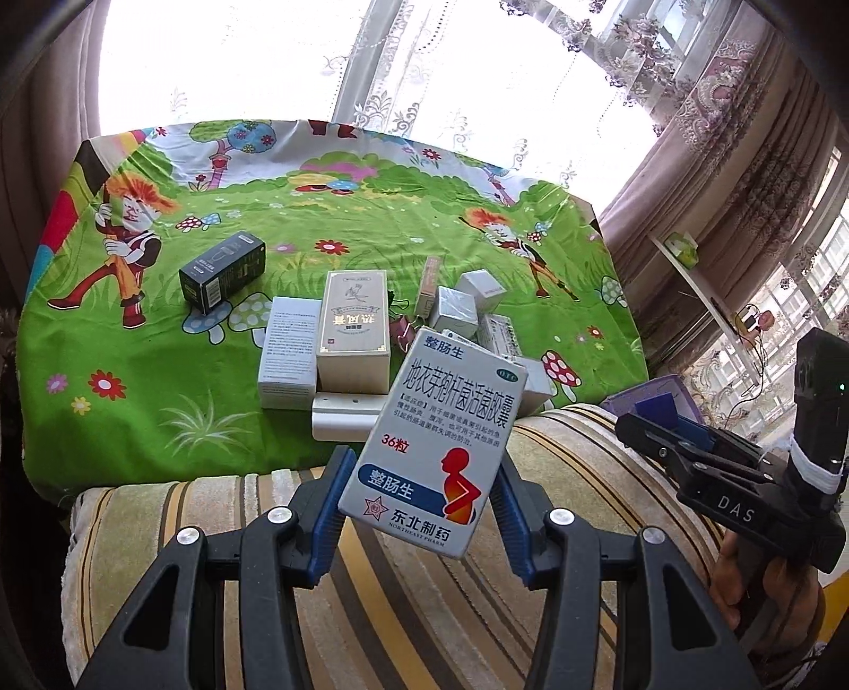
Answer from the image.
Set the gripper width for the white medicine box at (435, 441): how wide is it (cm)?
3.9cm
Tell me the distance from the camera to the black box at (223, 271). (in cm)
24.2cm
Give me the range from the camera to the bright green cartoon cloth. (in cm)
20.0cm
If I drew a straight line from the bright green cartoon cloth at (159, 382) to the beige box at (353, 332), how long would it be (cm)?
16.6cm
